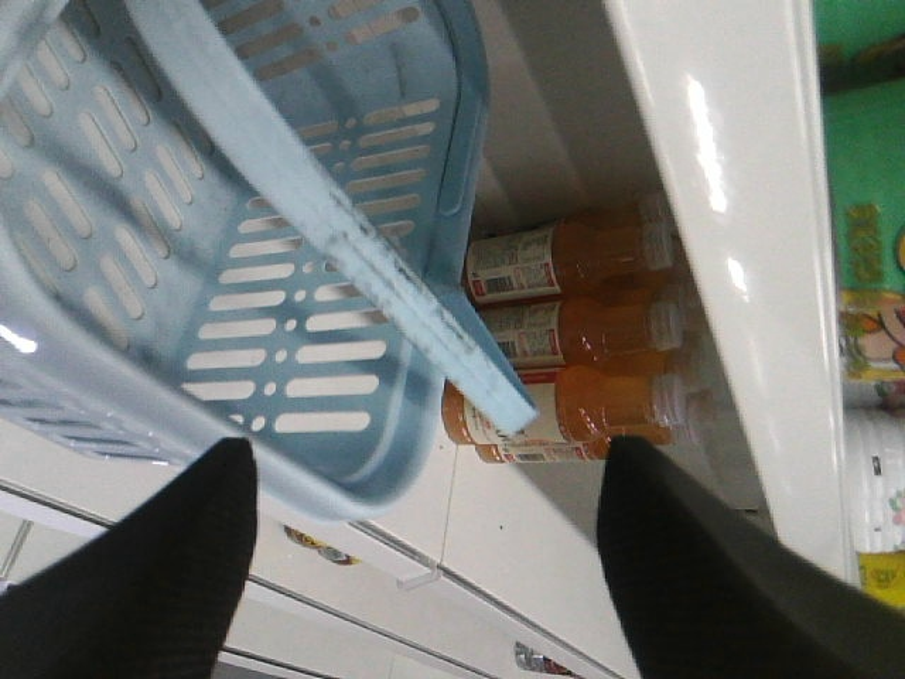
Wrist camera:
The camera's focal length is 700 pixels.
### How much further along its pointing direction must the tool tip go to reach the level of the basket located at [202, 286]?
25.6 cm

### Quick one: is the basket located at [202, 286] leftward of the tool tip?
yes

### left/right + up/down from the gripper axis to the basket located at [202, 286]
left by 12.0 cm / down by 5.4 cm

